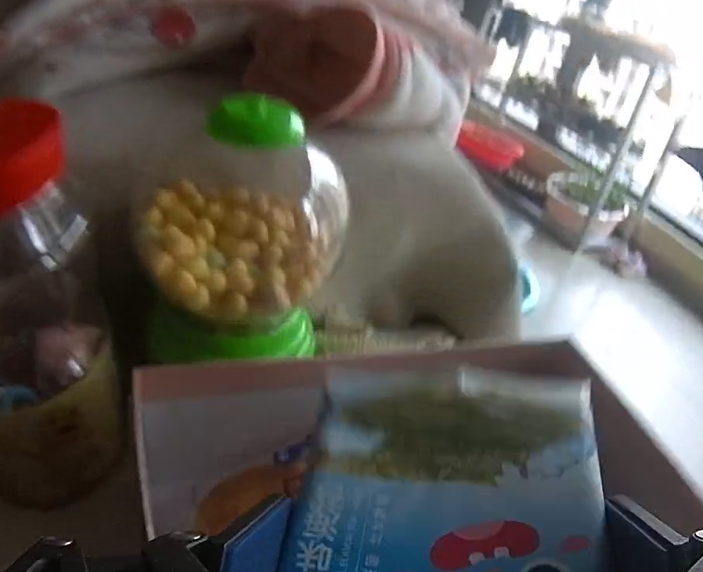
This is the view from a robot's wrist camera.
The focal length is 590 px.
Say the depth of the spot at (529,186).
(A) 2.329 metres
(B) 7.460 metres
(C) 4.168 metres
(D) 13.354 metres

A

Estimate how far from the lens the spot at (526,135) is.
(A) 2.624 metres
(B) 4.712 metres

A

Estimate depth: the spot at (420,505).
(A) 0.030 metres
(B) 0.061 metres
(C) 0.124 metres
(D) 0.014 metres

C

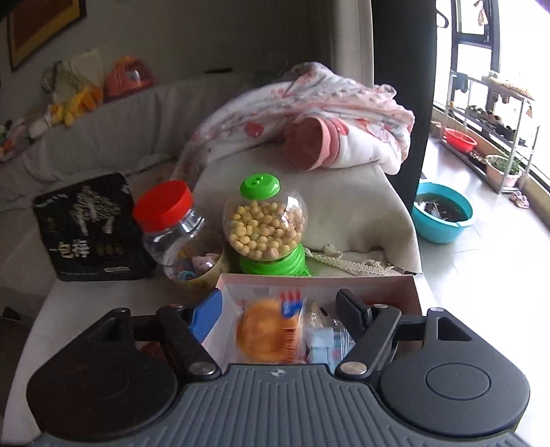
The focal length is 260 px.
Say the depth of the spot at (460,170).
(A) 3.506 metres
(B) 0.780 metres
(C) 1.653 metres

C

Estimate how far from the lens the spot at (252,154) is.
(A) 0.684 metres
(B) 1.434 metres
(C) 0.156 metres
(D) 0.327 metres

D

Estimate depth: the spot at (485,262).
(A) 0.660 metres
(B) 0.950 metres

B

